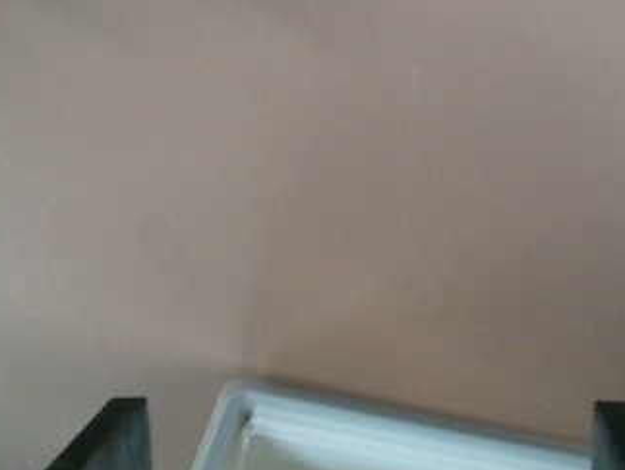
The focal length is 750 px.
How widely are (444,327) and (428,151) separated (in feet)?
0.363

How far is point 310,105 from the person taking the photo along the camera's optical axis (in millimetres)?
381

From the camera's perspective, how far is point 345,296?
1.432 feet

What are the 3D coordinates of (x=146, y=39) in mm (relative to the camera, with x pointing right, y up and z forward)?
(-82, 98, 382)

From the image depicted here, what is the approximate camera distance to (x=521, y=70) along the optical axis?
34.8 cm

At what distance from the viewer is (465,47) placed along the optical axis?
348mm

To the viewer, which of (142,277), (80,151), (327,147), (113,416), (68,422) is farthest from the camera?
(68,422)

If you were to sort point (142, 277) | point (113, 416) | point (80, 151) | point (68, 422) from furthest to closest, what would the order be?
1. point (68, 422)
2. point (142, 277)
3. point (80, 151)
4. point (113, 416)

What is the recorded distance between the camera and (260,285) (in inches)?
17.50

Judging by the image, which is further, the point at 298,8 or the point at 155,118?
the point at 155,118

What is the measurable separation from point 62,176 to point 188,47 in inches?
4.36

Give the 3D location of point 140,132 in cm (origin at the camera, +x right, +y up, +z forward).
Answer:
(-9.0, 5.5, 41.0)

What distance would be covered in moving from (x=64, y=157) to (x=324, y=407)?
0.677ft

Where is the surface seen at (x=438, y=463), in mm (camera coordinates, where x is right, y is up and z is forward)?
(76, -135, 454)

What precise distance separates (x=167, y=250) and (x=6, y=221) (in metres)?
0.095

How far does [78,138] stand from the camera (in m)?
0.419

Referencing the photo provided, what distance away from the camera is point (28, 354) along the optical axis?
1.666 feet

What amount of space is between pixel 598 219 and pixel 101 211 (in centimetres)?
27.4

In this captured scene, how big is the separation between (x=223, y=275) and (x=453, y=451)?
0.560ft

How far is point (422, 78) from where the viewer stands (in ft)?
1.184

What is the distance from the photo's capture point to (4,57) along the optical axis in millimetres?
404

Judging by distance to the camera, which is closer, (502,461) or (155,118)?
(155,118)

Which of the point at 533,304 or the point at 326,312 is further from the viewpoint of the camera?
the point at 326,312
